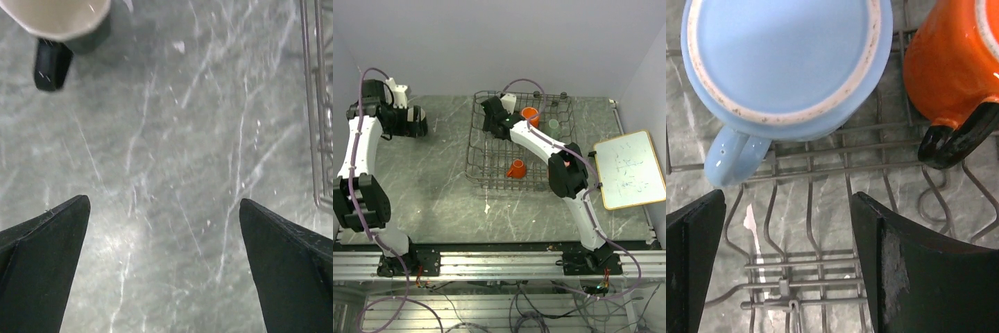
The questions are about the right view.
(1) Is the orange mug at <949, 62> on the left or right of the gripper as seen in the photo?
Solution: right
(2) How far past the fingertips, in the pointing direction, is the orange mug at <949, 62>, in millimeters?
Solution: 41
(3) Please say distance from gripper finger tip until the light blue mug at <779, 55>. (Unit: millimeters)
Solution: 71
